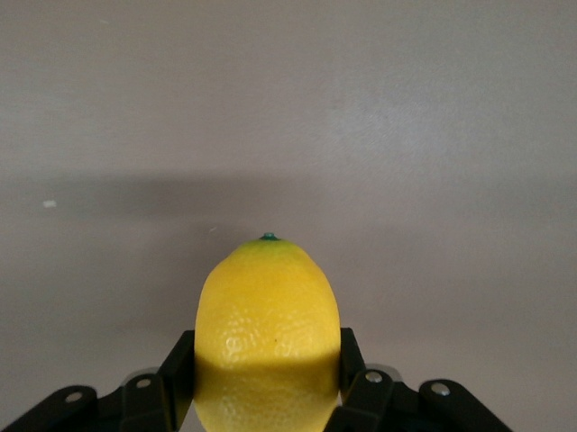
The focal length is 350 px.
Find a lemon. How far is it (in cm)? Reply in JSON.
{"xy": [267, 337], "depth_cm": 12.0}
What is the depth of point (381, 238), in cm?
25.1
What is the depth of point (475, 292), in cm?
25.9
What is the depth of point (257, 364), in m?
0.118
